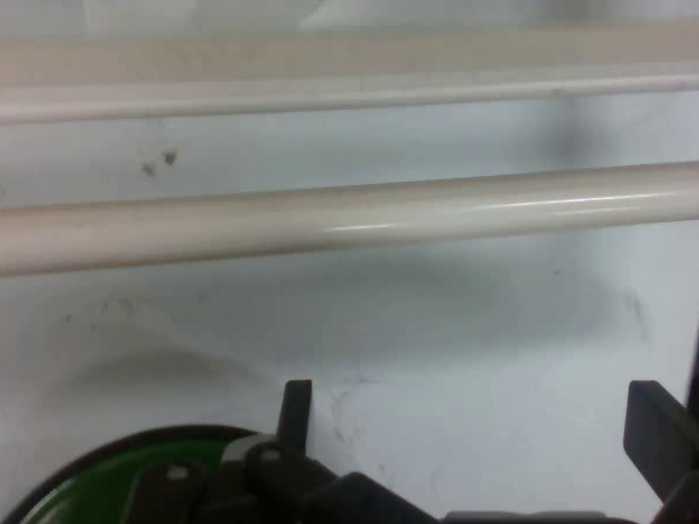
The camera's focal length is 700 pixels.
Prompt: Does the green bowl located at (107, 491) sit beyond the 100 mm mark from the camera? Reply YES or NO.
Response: YES.

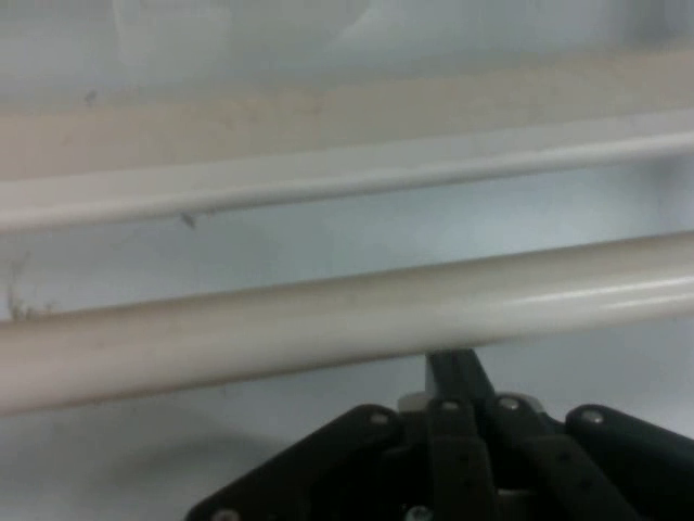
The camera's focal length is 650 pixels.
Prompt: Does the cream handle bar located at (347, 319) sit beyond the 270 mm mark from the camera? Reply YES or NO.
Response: NO.

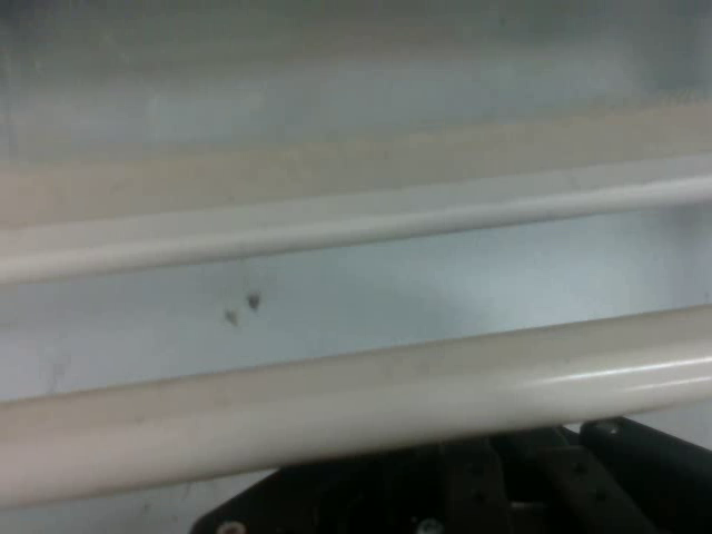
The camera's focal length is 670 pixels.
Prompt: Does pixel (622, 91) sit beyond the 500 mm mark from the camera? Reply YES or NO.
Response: NO.

